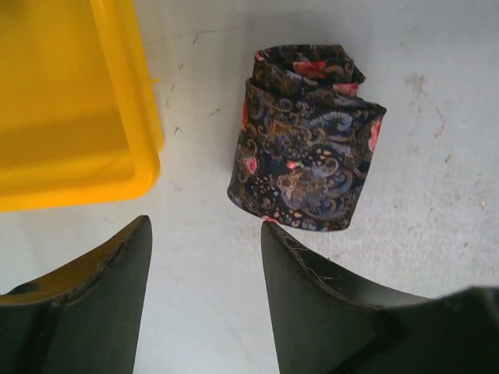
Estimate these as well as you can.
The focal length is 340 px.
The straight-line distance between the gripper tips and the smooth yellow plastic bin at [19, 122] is 0.20 m.
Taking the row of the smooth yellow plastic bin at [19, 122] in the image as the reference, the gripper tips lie below it.
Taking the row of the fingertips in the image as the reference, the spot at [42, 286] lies below it.
